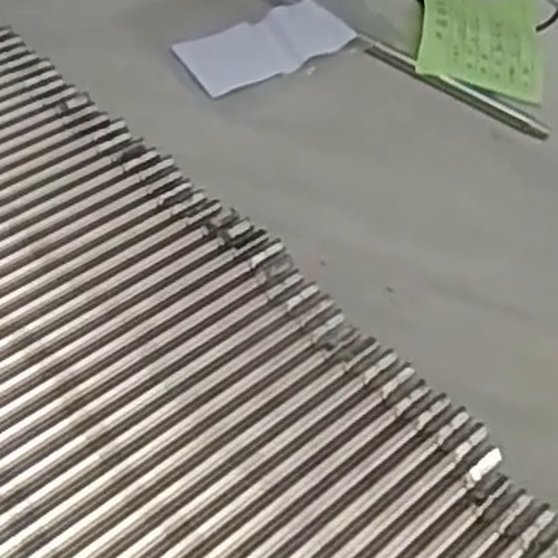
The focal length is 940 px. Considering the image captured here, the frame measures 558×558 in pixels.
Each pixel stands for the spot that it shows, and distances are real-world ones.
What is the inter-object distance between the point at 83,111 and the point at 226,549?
0.704ft

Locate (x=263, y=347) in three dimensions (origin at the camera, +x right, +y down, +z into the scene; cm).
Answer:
(-0.7, 2.5, 36.0)

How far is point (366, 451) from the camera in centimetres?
33.8

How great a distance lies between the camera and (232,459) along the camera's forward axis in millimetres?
326

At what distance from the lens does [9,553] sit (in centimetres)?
28.6

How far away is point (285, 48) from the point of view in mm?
486

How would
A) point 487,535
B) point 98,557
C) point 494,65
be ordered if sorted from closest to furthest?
point 98,557 → point 487,535 → point 494,65

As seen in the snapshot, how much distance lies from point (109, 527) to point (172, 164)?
0.563ft

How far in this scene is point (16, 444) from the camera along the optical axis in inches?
12.11

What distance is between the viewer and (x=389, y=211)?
1.383 feet

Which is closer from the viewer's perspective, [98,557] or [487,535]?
[98,557]

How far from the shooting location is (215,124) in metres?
0.441

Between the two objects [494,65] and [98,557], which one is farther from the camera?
[494,65]

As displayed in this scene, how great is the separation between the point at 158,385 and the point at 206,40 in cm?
21.3

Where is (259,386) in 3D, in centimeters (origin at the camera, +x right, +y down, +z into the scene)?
(-0.8, 3.8, 34.6)

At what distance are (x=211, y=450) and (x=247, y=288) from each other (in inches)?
2.92

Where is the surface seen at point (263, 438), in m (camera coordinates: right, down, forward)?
(-0.006, 0.054, 0.332)

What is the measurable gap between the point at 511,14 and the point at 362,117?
0.138 meters

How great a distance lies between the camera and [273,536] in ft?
1.020

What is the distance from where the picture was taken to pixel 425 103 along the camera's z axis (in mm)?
481

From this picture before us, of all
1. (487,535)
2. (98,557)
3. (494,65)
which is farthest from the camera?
(494,65)
